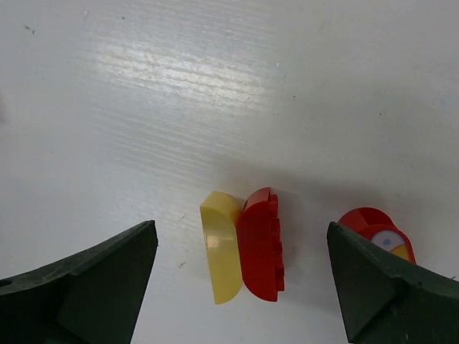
The gripper must shift which way to line up with the yellow half-round seen at (219, 210), left or right? -> Left
How far does the TCP still need to travel forward to reach the level of the yellow half-round seen at (219, 210)? -> 24 mm
